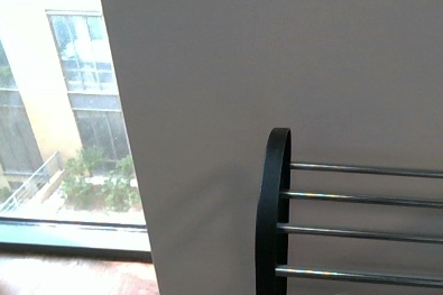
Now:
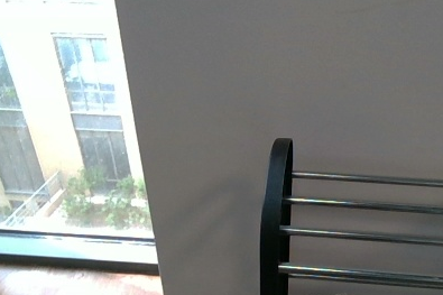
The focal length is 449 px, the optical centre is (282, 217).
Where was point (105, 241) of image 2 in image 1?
[101, 228]
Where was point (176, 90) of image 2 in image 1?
[168, 75]
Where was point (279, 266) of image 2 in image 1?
[277, 269]
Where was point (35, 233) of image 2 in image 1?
[28, 221]
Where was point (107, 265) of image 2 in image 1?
[102, 253]
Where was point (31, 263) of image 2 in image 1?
[26, 251]
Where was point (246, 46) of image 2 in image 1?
[242, 28]
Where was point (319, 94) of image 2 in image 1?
[320, 80]
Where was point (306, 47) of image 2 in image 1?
[307, 29]
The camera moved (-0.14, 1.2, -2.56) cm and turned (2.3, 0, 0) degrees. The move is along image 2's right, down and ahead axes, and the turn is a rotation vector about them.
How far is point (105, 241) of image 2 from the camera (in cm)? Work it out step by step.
In image 1: (101, 228)
Lens distortion: small
Corrected for the turn = (101, 228) rotated by (-2.3, 0, 0) degrees = (101, 246)
Parallax in y = 246 - 241 = 5 px, too small to triangulate
Depth by eye ~ 117.4 cm
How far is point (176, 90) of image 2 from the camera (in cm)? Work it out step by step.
In image 1: (168, 75)
Lens distortion: small
Corrected for the turn = (168, 75) rotated by (-2.3, 0, 0) degrees = (169, 95)
Parallax in x = 169 - 176 = -7 px, too small to triangulate
Depth by eye ~ 51.1 cm
